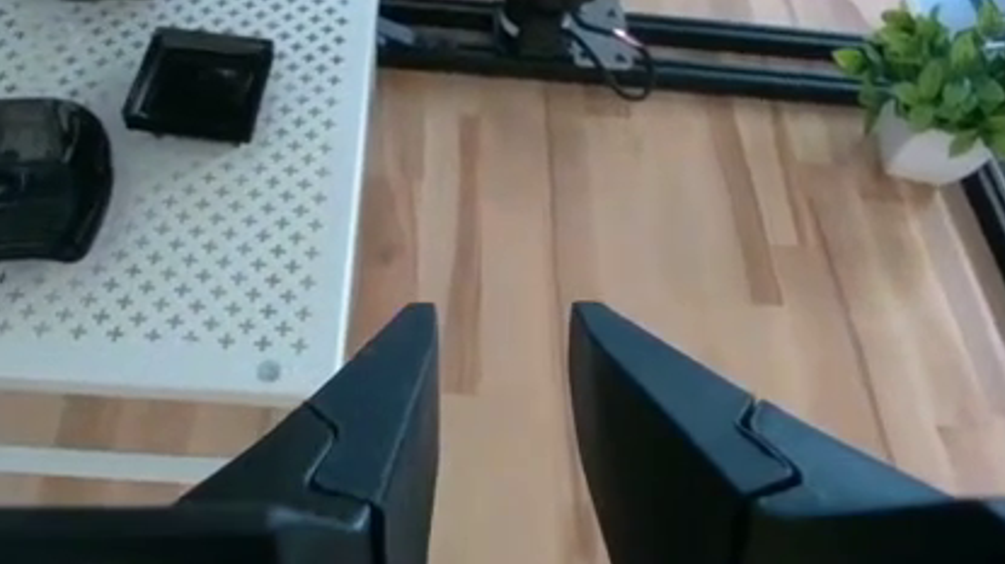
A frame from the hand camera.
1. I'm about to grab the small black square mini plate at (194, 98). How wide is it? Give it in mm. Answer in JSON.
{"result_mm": 62}
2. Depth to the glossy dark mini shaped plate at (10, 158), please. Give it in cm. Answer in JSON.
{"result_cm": 35.2}
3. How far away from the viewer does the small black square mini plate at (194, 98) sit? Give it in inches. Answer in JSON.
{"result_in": 15.8}
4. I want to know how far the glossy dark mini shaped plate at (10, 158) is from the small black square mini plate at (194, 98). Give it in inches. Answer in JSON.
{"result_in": 3.5}
